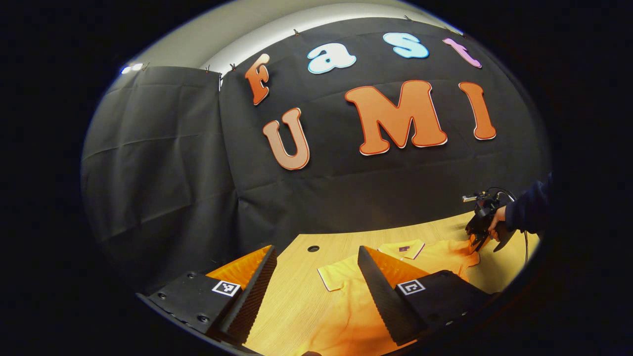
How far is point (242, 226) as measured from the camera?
0.661 metres

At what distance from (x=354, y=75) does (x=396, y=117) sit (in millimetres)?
197

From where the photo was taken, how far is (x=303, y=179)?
0.536m

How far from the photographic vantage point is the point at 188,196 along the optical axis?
1.571ft

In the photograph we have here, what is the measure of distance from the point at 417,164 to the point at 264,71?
677 millimetres

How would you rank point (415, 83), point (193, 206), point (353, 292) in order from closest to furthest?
point (353, 292)
point (415, 83)
point (193, 206)

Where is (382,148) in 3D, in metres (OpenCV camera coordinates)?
(0.188, -0.104, 0.412)

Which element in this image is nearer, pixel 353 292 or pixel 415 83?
pixel 353 292

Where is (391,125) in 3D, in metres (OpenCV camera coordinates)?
(0.211, -0.174, 0.379)

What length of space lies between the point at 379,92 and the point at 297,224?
0.592m

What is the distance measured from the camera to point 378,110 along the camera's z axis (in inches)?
14.85

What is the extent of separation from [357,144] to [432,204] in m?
0.331

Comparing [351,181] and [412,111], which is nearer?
[412,111]

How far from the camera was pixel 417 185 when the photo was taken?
16.17 inches

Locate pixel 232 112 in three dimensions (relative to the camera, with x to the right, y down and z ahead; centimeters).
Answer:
(-37.1, -34.5, 57.0)

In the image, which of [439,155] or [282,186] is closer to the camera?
[439,155]

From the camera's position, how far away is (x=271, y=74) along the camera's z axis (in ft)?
1.534

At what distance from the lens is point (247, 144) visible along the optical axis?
0.589 meters

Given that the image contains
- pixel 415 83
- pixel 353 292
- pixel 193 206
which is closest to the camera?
pixel 353 292

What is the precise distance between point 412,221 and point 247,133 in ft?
2.357

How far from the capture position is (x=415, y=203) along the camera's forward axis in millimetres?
425

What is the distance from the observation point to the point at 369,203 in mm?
479

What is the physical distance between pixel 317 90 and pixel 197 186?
0.614 metres
